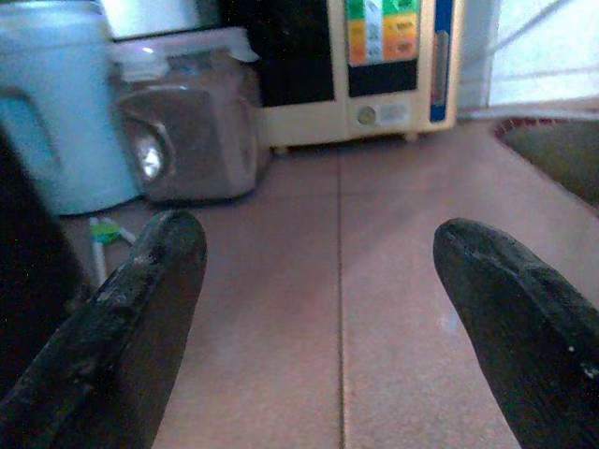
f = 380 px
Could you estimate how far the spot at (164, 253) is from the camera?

About 7.7 cm

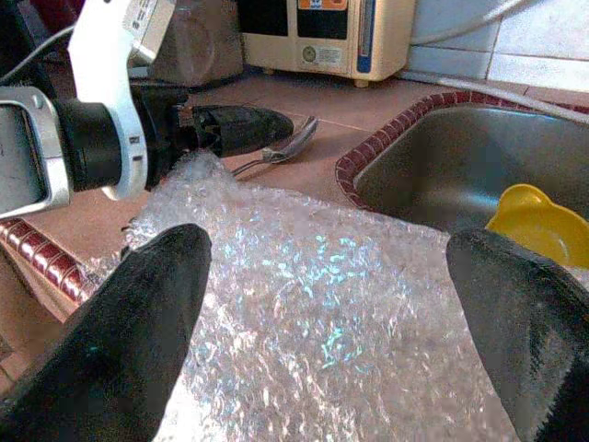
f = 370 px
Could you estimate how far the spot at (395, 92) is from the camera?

About 48.5 cm

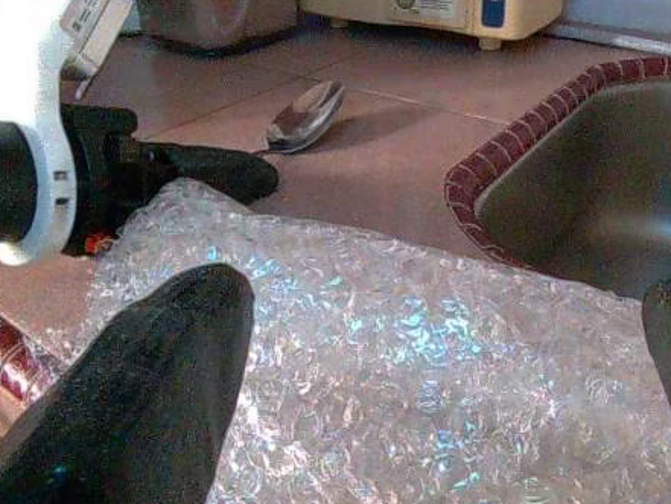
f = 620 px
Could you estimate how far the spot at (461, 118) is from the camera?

About 39.4 cm

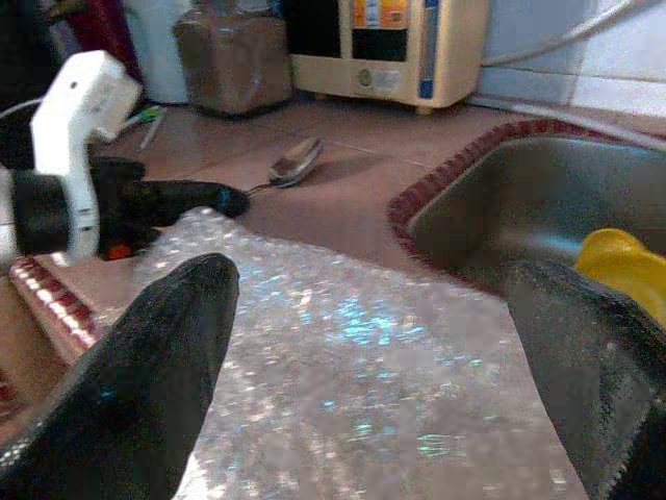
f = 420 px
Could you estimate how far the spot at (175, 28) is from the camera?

About 49.8 cm

